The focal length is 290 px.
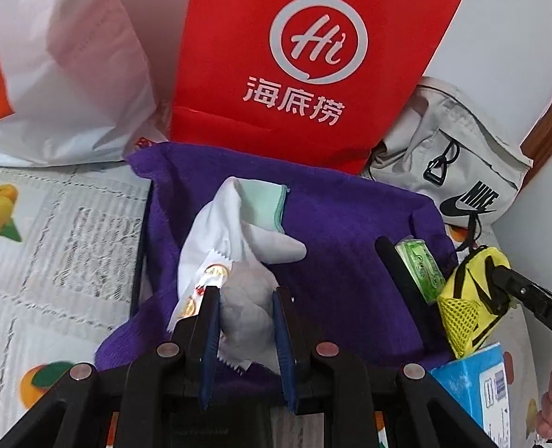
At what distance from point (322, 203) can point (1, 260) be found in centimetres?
31.5

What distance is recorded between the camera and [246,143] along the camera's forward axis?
290 mm

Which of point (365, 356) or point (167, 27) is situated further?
point (167, 27)

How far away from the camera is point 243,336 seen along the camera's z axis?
0.114 metres

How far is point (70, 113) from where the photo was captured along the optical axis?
168 millimetres

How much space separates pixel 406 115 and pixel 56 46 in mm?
366

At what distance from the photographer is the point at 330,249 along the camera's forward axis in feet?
0.912

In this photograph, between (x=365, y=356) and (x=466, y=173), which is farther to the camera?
(x=466, y=173)

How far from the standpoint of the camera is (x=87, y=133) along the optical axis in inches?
7.72

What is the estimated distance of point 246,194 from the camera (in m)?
0.253

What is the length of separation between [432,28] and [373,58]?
7.1cm

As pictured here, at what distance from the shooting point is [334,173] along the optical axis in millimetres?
299

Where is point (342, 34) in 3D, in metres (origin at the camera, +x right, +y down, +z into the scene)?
(0.060, -0.158, 0.200)

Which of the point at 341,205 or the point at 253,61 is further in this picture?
the point at 341,205

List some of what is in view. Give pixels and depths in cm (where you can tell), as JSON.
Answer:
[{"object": "red paper bag", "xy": [311, 37], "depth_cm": 20.2}, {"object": "white plastic bag", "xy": [30, 37]}, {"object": "purple towel", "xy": [344, 225], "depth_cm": 30.5}]

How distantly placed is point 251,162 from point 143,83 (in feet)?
0.422

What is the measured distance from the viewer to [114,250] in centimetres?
20.0

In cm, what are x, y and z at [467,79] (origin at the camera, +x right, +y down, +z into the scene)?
(33.1, -23.8, 36.1)
